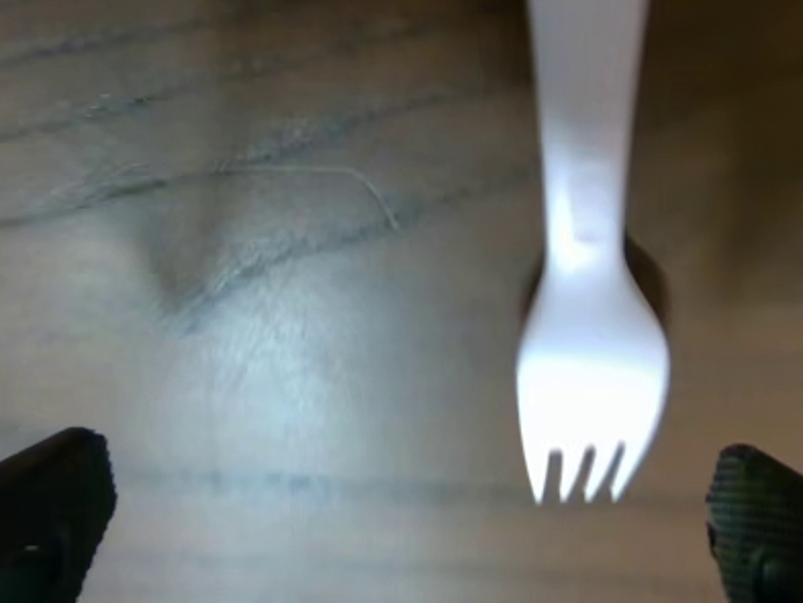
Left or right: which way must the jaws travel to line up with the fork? Right
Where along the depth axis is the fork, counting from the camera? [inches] Around 4.5 inches
